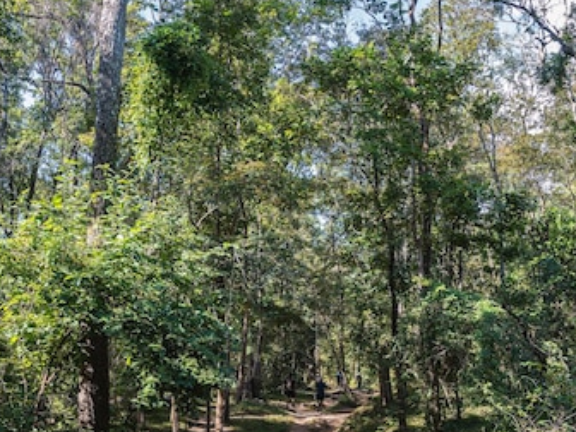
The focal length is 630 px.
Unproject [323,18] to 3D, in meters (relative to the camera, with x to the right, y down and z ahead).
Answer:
(1.25, -7.00, 22.98)

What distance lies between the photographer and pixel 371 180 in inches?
821

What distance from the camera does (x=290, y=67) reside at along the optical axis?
78.1 feet

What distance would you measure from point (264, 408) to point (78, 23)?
1869 cm

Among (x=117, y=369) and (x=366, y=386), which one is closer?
(x=117, y=369)

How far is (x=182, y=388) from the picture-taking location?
10985 mm

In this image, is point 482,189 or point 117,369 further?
point 482,189

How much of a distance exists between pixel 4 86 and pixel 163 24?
11695 millimetres

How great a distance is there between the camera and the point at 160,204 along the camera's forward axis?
14780 mm

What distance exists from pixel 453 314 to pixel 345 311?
19631 mm

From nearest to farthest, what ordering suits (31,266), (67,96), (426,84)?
(31,266), (426,84), (67,96)

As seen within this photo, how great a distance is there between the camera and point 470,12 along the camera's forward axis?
27.2 m

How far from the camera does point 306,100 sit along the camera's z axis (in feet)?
72.7

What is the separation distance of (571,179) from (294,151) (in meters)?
24.1

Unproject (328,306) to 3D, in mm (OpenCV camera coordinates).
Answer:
(2193, 4915, 34033)

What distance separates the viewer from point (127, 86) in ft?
53.8

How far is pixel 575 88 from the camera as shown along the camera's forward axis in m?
23.7

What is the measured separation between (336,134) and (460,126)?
7623mm

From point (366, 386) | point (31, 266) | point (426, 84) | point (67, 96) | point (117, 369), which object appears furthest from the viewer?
point (366, 386)

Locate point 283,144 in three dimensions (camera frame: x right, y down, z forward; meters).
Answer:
(-0.13, -2.12, 19.15)

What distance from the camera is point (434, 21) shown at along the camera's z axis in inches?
1012

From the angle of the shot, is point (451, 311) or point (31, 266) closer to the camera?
point (31, 266)

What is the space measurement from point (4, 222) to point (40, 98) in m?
18.2
